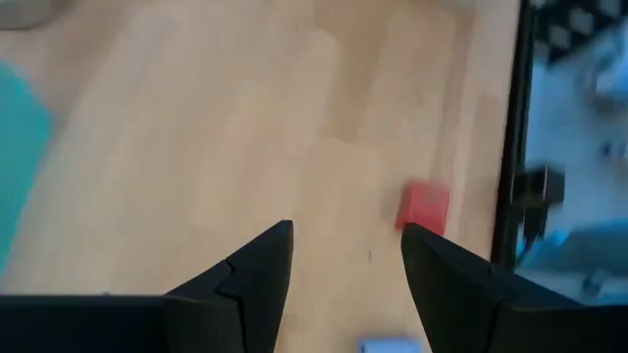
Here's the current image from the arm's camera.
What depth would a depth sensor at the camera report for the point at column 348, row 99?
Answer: 37 centimeters
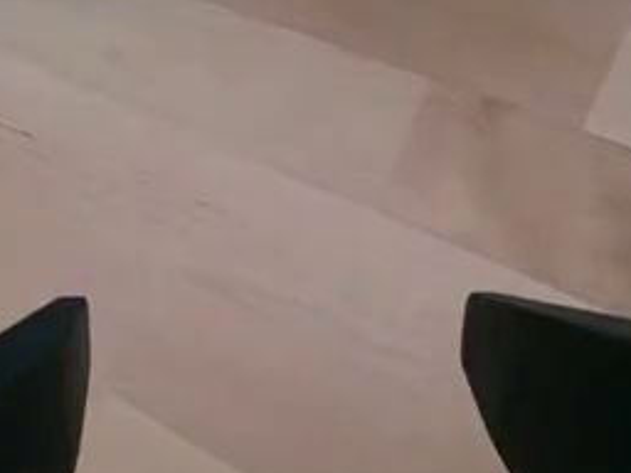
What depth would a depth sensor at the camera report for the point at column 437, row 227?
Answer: 26 centimeters
